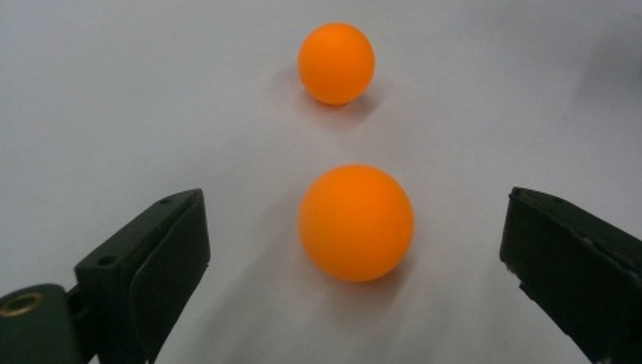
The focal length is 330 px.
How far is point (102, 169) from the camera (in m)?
0.15
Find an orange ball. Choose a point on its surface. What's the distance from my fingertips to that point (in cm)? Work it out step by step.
Where the fingertips would meet: at (349, 204), depth ≈ 11.4 cm
Orange ball: at (355, 213), depth ≈ 10.0 cm
Forward = object depth - fingertip depth = 10.0 - 11.4 = -1.4 cm
Right of the fingertips ≈ 0.1 cm
Down from the fingertips ≈ 0.2 cm
Straight-line distance = sqrt(forward^2 + right^2 + down^2) = sqrt((-1.4)^2 + 0.1^2 + 0.2^2) = 1.4 cm
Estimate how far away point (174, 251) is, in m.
0.08
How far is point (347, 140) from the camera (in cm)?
17.0
